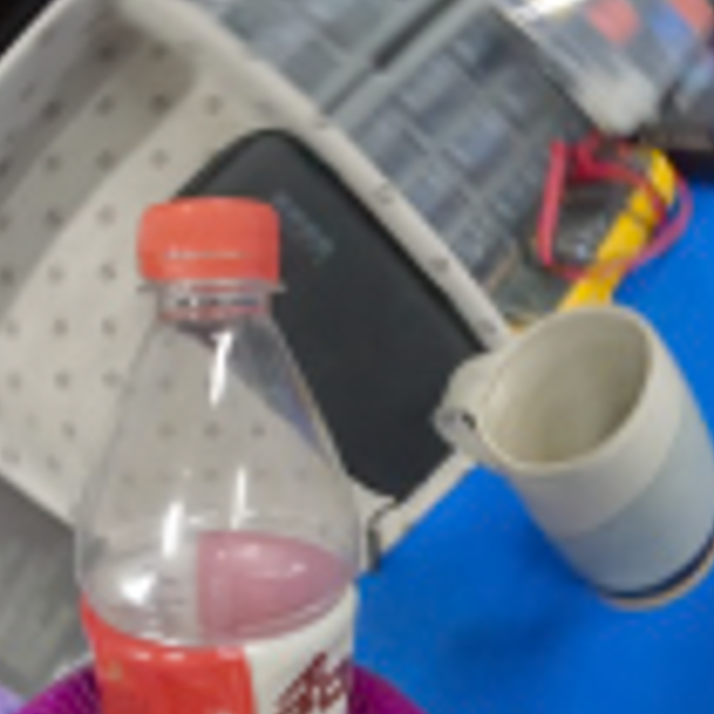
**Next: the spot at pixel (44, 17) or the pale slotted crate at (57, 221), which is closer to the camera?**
The spot at pixel (44, 17)

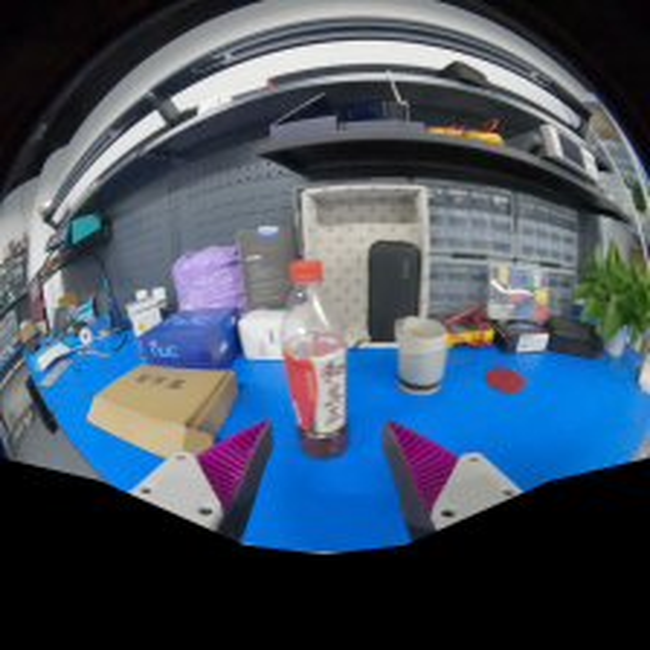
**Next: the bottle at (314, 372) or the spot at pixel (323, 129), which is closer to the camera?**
The bottle at (314, 372)

